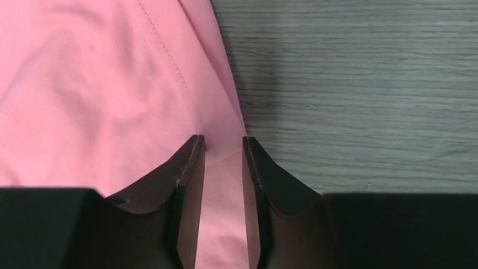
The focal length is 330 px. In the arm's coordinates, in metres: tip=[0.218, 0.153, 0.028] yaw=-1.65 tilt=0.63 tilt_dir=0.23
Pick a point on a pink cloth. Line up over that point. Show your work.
Pink cloth: at (92, 64)
Spot straight below the gripper: (226, 137)
Gap right in the picture ≈ -0.067 m
Gap up in the picture ≈ 0.034 m
Picture right, in the arm's axes = (cos(yaw), sin(yaw)) = (cos(-1.65), sin(-1.65)) = (-0.079, -0.997)
Picture up, in the arm's axes = (-sin(yaw), cos(yaw)) = (0.997, -0.079)
Move = gap right · picture right + gap up · picture up = -0.067 · (-0.079, -0.997) + 0.034 · (0.997, -0.079) = (0.039, 0.064) m
Goal = tip + move = (0.218, 0.153) + (0.039, 0.064) = (0.257, 0.217) m
Length of the move = √(0.039² + 0.064²) = 0.075 m
Lined up before the move (within 0.02 m)? 0.075 ≥ 0.02, so no
